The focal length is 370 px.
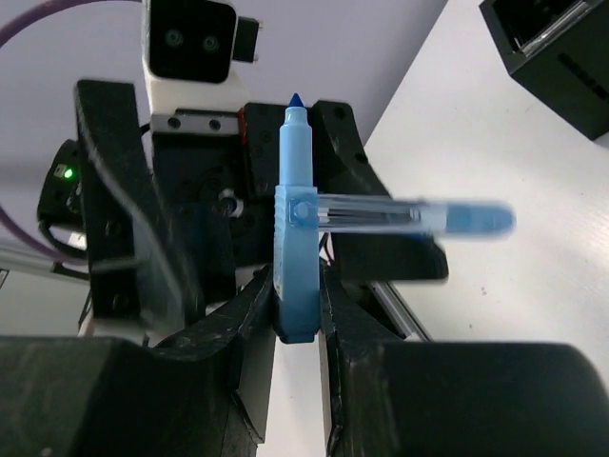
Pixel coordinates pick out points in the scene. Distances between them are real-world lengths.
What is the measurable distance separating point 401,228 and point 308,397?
559 mm

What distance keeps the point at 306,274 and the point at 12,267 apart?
2.451 ft

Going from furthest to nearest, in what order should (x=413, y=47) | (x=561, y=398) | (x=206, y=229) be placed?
(x=413, y=47), (x=206, y=229), (x=561, y=398)

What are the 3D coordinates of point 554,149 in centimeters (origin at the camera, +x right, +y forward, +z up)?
(24.6, 37.6, 7.7)

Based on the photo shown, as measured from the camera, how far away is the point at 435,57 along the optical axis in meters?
0.600

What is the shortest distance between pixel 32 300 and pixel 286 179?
2177mm

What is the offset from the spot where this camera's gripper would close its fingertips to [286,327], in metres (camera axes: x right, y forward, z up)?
(-0.002, -0.040, -0.011)

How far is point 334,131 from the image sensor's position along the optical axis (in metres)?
0.196

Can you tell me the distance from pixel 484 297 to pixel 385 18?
20.47 inches

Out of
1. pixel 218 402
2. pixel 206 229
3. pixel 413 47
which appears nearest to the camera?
pixel 218 402

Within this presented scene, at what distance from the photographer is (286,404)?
665 mm

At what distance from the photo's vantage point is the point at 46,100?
580mm

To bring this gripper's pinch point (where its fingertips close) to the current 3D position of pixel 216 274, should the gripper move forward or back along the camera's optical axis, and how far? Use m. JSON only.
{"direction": "forward", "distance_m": 0.023}

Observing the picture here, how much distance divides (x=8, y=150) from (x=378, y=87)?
0.647m

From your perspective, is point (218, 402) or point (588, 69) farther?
point (588, 69)

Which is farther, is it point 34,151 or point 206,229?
point 34,151

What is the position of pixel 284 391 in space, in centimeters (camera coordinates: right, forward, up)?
(-5.1, 68.1, -30.4)

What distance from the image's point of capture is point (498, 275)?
387 mm

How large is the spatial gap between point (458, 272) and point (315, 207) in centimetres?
36.6

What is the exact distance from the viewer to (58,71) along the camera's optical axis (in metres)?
0.567

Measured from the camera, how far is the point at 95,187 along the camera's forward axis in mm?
147

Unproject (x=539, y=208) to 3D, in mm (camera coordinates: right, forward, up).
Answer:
(227, 371, 18)

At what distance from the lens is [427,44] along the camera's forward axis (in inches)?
24.88

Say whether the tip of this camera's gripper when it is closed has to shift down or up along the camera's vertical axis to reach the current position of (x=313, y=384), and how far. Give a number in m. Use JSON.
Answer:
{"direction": "down", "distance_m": 0.242}

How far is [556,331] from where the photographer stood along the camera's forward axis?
32.3 centimetres

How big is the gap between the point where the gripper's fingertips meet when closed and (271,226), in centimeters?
6.2

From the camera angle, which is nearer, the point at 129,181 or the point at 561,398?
the point at 561,398
